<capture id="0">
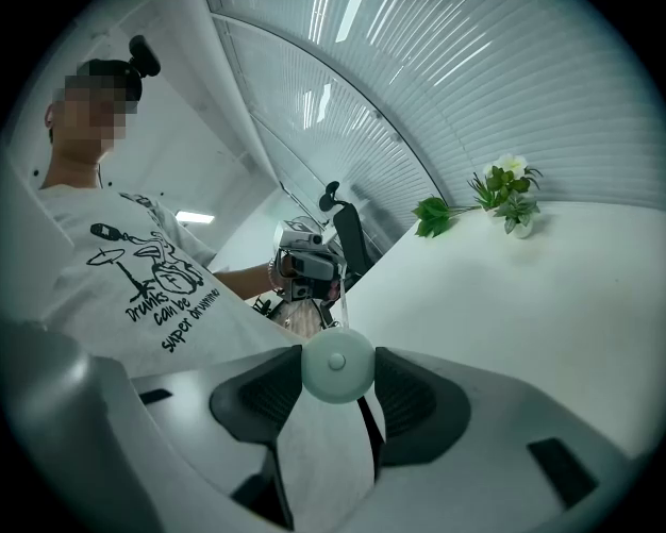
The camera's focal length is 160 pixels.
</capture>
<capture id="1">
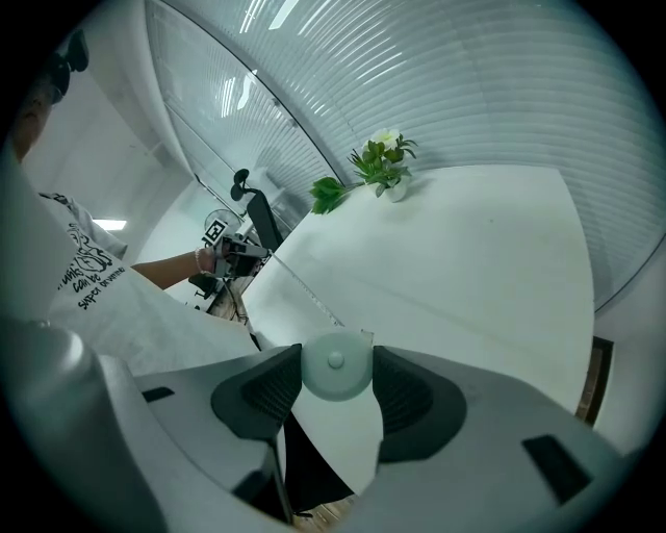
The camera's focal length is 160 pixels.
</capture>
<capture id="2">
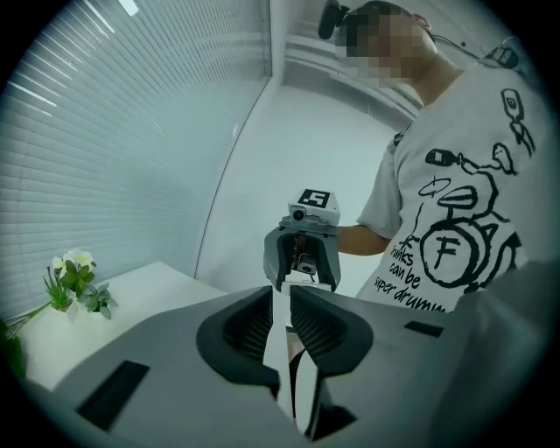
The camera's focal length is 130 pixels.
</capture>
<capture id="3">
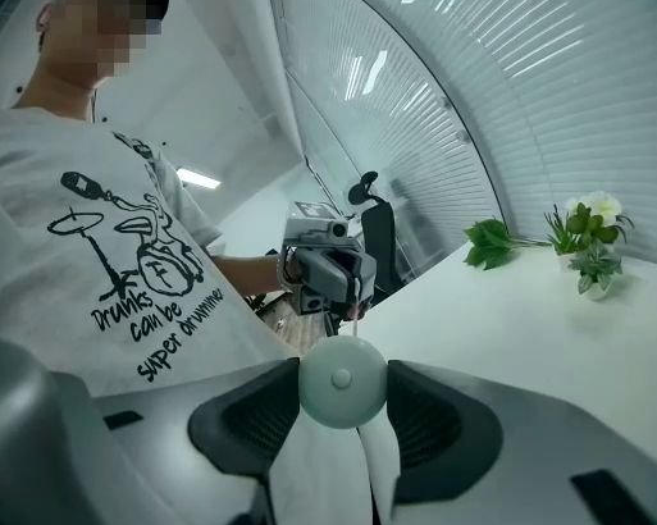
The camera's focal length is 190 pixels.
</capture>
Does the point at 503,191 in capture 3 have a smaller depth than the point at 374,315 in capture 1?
nope
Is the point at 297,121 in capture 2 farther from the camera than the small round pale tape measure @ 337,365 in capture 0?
yep
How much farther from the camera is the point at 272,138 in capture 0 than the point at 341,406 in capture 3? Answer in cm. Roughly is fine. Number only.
138
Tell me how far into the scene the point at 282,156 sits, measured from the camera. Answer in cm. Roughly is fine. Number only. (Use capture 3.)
431
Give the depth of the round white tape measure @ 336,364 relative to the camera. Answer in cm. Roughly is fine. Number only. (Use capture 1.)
9
